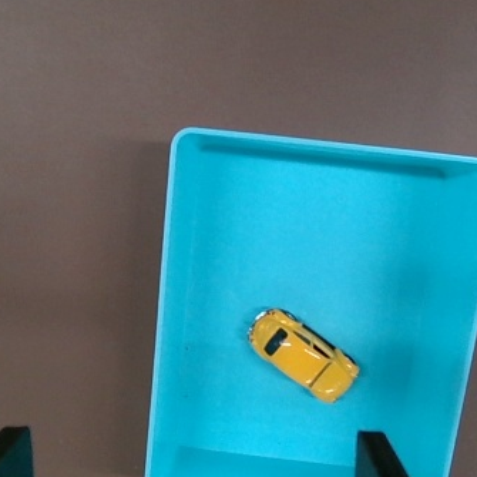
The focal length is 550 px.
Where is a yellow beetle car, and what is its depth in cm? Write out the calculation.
Position in the image: (303, 356)
Opposite edges: (255, 322), (348, 388)
Apparent span = sqrt((348 - 255)^2 + (388 - 322)^2) = 114 px
Physical span ≈ 10.4 cm
Distance from the camera = focal length * physical span / apparent span = 550 * 10.4 / 114 = 50.2 cm
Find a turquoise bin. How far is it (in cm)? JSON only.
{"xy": [382, 248], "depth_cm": 50.8}
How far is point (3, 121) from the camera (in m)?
0.504
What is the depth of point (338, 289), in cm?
51.6
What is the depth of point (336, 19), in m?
0.480
